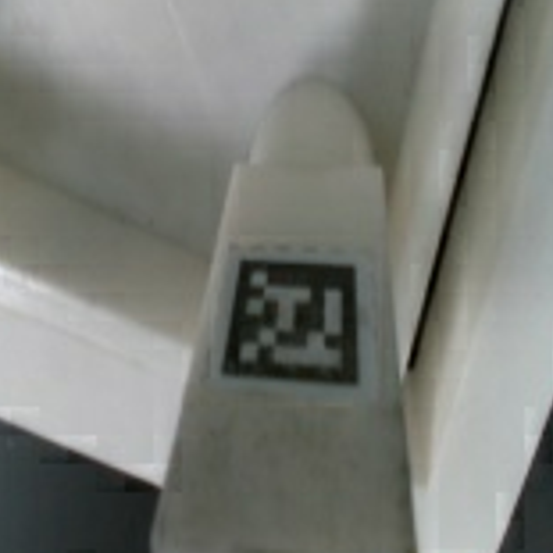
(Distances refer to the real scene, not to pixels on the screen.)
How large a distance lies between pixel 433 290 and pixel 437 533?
0.112ft

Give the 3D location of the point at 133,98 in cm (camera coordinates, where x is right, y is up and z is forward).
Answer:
(-3.7, 2.6, 14.6)

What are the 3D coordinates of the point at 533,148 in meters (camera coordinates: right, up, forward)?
(0.050, 0.014, 0.114)

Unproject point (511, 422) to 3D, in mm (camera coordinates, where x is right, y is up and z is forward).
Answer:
(53, -19, 131)

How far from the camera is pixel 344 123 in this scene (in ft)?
0.444

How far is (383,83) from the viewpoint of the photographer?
0.457ft

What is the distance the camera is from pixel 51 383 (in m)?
0.141

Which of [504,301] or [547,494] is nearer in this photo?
[504,301]

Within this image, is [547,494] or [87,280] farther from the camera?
[547,494]

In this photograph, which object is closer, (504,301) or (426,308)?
(504,301)

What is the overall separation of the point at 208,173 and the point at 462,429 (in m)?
0.072

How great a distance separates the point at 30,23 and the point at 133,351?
5.5cm

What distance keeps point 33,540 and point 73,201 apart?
0.083 meters

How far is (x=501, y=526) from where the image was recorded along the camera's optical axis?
0.139 m

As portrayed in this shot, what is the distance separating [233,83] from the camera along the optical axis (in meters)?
0.143

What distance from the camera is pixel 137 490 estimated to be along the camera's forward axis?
0.604 feet

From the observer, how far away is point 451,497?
0.138 m

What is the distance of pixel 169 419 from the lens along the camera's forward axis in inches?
5.51

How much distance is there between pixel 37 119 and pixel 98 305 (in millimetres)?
37

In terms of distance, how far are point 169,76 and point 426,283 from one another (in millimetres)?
70

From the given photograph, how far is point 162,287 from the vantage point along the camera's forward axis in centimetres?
14.4
